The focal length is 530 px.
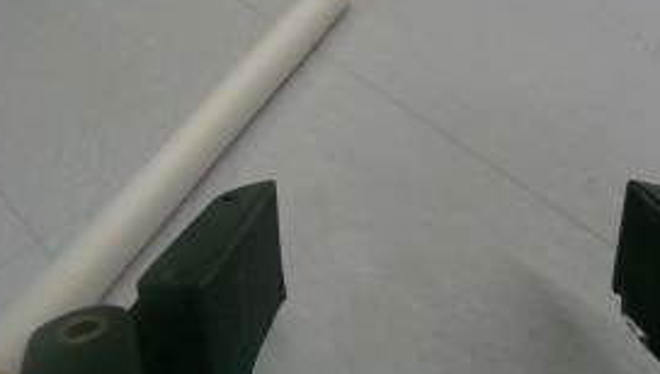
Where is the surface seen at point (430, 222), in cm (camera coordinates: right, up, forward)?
(2.6, -0.9, 13.2)

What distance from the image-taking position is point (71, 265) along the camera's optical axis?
12.2 centimetres

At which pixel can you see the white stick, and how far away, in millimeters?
(180, 139), 139 millimeters

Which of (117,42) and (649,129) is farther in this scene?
(117,42)

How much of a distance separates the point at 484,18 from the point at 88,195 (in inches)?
5.15

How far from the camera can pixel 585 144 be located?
140mm

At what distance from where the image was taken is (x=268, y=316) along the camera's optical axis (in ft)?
0.298

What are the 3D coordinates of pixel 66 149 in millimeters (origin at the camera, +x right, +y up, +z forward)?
(-72, 10, 158)

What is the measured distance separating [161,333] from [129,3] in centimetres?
15.5

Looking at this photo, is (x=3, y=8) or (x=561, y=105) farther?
(x=3, y=8)

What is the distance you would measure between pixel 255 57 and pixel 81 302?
0.252ft

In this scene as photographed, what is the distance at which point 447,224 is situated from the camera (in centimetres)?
13.2

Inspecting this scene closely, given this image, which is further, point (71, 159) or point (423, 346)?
point (71, 159)

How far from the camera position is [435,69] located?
16.1cm

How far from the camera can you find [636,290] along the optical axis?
3.24 inches

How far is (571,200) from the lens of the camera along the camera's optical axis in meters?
0.131

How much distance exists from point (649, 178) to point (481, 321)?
2.49 inches

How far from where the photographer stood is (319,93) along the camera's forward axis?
6.29 inches
